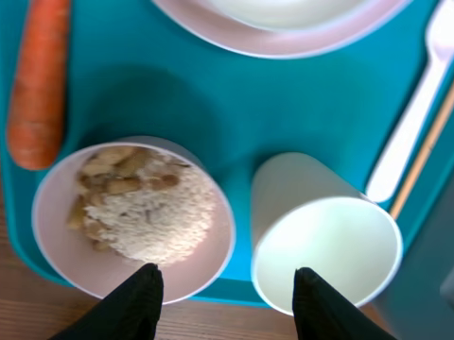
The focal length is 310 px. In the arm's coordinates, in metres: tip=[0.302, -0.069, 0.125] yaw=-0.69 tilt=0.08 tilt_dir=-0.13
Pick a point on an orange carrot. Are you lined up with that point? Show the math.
Orange carrot: pixel (35, 124)
Where the gripper would land: (216, 144)
Error right in the image: about -0.105 m
Error up in the image: about 0.022 m
Image right, in the arm's axes = (cos(yaw), sin(yaw)) = (cos(-0.69), sin(-0.69)) = (0.771, -0.637)
Image up, in the arm's axes = (-sin(yaw), cos(yaw)) = (0.637, 0.771)
Move = error right * image right + error up * image up = -0.105 * (0.771, -0.637) + 0.022 * (0.637, 0.771) = (-0.067, 0.084) m
Target = tip + move = (0.302, -0.069) + (-0.067, 0.084) = (0.235, 0.015) m
Distance to move = sqrt((-0.067)^2 + 0.084^2) = 0.107 m
Lined up (within 0.02 m)? 0.107 >= 0.02, so no
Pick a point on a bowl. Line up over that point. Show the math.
Bowl: pixel (96, 270)
Where the gripper would land: (216, 144)
Error right in the image: about -0.085 m
Error up in the image: about -0.081 m
Image right, in the arm's axes = (cos(yaw), sin(yaw)) = (cos(-0.69), sin(-0.69)) = (0.771, -0.637)
Image up, in the arm's axes = (-sin(yaw), cos(yaw)) = (0.637, 0.771)
Move = error right * image right + error up * image up = -0.085 * (0.771, -0.637) + (-0.081) * (0.637, 0.771) = (-0.117, -0.008) m
Target = tip + move = (0.302, -0.069) + (-0.117, -0.008) = (0.185, -0.077) m
Distance to move = sqrt((-0.117)^2 + (-0.008)^2) = 0.117 m
Already lined up (within 0.02 m)? 0.117 >= 0.02, so no
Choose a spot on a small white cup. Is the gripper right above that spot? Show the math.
Small white cup: pixel (323, 230)
Where the gripper would land: (216, 144)
Error right in the image: about 0.068 m
Error up in the image: about -0.044 m
Image right, in the arm's axes = (cos(yaw), sin(yaw)) = (cos(-0.69), sin(-0.69)) = (0.771, -0.637)
Image up, in the arm's axes = (-sin(yaw), cos(yaw)) = (0.637, 0.771)
Move = error right * image right + error up * image up = 0.068 * (0.771, -0.637) + (-0.044) * (0.637, 0.771) = (0.024, -0.077) m
Target = tip + move = (0.302, -0.069) + (0.024, -0.077) = (0.326, -0.146) m
Distance to move = sqrt(0.024^2 + (-0.077)^2) = 0.081 m
Lined up (within 0.02 m)? 0.081 >= 0.02, so no
